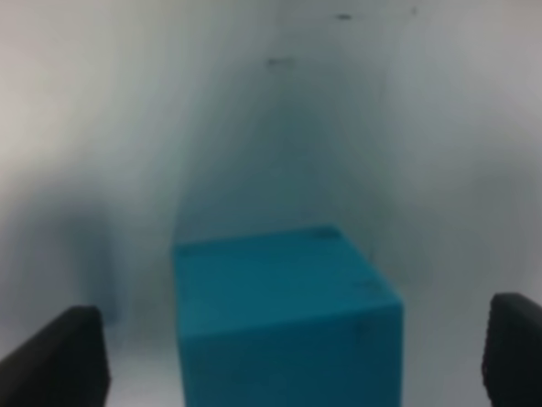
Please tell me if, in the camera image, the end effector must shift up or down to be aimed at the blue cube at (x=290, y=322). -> up
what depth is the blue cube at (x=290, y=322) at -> 9.6 centimetres
